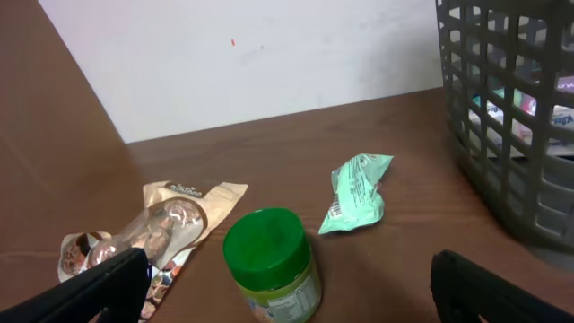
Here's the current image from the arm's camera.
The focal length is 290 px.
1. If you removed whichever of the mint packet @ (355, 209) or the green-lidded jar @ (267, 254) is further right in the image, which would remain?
the green-lidded jar
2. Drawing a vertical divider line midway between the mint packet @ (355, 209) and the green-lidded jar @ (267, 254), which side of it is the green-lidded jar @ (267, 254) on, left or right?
left
